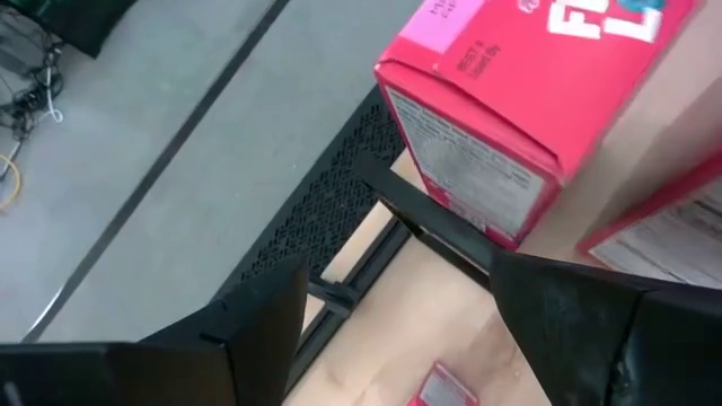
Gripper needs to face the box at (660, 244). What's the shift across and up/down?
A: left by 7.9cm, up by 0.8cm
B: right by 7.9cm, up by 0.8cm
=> B: right by 7.9cm, up by 0.8cm
